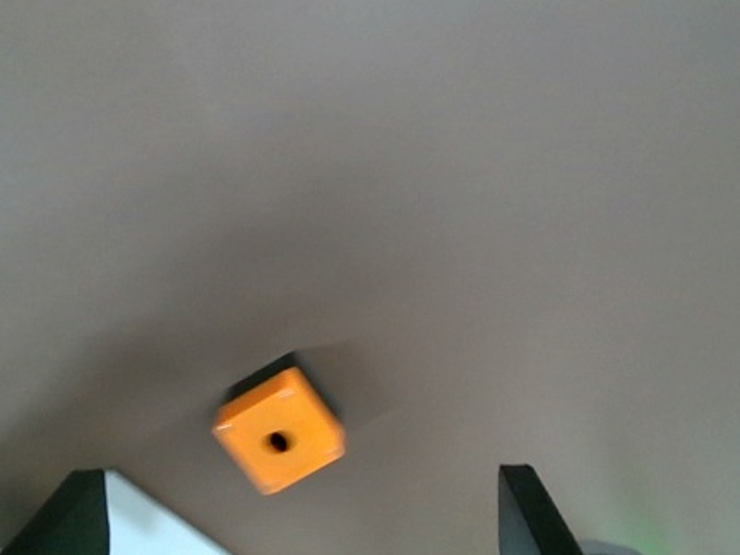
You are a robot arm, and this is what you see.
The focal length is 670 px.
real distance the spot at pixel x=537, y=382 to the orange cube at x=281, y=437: 23 centimeters.
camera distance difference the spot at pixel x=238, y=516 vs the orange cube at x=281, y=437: 9 centimeters.
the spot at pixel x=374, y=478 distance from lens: 64 centimeters.
